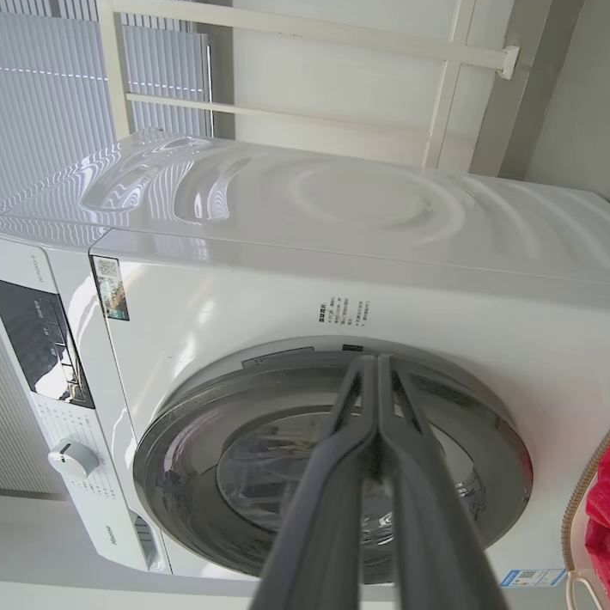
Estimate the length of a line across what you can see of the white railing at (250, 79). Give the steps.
Actual size ≈ 87.4 cm
Edges: (108, 79), (456, 79)
Size in pixels = 456 − 108 = 348 px
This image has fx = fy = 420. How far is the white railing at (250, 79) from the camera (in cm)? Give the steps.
Distance = focal length × actual size ÷ size in pixels = 420 × 87.4 ÷ 348 = 105.5 cm
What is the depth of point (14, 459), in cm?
182.3
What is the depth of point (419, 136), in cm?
126.5
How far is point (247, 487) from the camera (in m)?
0.573
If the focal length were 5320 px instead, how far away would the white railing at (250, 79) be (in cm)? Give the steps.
Distance = focal length × actual size ÷ size in pixels = 5320 × 87.4 ÷ 348 = 1336.1 cm
